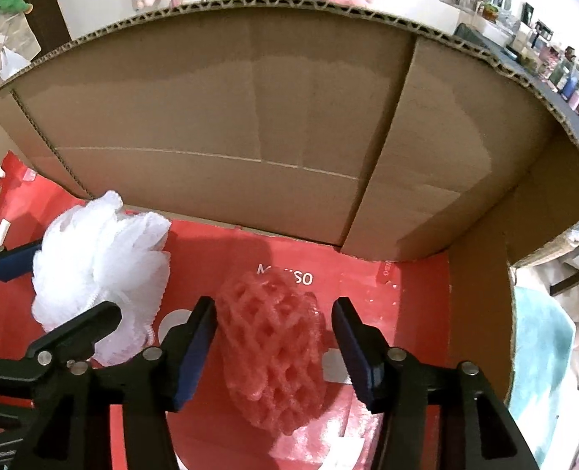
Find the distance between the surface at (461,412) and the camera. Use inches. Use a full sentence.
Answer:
Seen from the camera, the surface at (461,412) lies at a depth of 2.0 inches.
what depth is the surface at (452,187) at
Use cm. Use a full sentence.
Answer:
In this image, the depth of the surface at (452,187) is roughly 9.8 centimetres.
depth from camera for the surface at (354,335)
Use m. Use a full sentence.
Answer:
The surface at (354,335) has a depth from the camera of 0.091 metres.
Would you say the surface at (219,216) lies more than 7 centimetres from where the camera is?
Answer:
Yep
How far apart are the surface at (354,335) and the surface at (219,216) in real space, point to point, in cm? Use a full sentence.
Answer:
The Euclidean distance from the surface at (354,335) to the surface at (219,216) measures 11.3 centimetres.
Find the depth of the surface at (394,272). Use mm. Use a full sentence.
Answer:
The surface at (394,272) has a depth from the camera of 160 millimetres.
